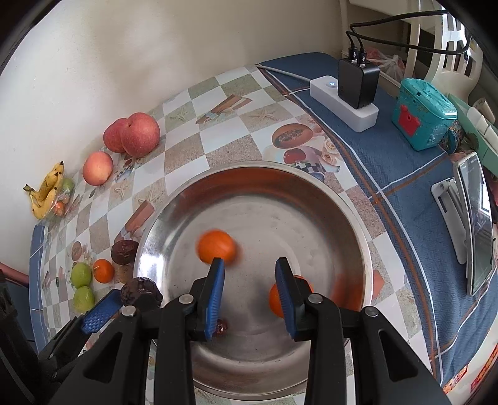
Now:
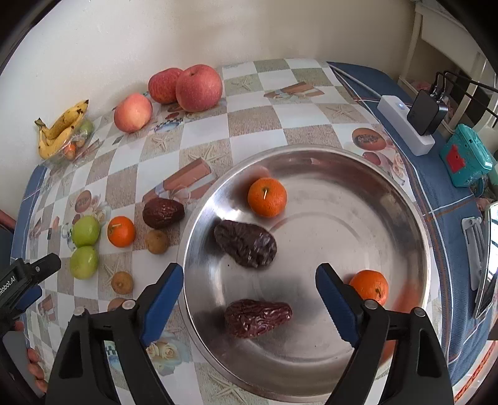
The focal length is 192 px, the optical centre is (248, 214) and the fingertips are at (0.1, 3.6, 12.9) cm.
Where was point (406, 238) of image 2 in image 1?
[338, 232]
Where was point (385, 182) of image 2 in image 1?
[301, 180]
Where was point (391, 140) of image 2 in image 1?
[319, 127]
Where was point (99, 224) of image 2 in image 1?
[89, 267]
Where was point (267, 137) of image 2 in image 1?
[192, 167]
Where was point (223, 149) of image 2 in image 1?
[160, 188]
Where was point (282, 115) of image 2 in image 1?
[206, 140]
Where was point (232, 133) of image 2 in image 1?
[167, 171]
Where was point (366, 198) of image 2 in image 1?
[288, 200]
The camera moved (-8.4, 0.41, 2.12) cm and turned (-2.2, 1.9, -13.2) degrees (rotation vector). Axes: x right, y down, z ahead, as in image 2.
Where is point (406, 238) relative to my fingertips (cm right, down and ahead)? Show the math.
Same point in image 1: (338, 232)
Lens distortion: too large to triangulate
Estimated depth: about 13.7 cm
Right of the camera: about 15.3 cm
Down from the camera: about 2.4 cm
From the fingertips = (right, down, depth) - fingertips = (15.3, 2.4, 13.7) - (0.1, 3.6, 12.9) = (15.2, -1.2, 0.8) cm
Between the fingers? no
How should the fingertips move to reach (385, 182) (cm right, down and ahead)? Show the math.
Same point in image 1: (301, 180)
Lens distortion: too large to triangulate
Estimated depth: about 14.9 cm
Right of the camera: about 13.4 cm
Down from the camera: about -3.1 cm
From the fingertips = (right, down, depth) - fingertips = (13.4, -3.1, 14.9) - (0.1, 3.6, 12.9) = (13.3, -6.7, 2.0) cm
Between the fingers? no
